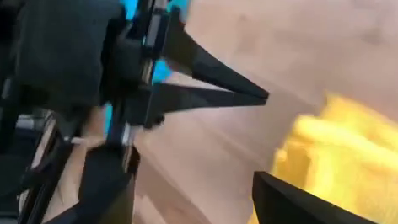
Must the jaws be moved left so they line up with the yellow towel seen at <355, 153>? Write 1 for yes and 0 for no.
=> 0
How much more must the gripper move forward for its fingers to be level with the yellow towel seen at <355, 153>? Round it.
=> Approx. 7 centimetres.
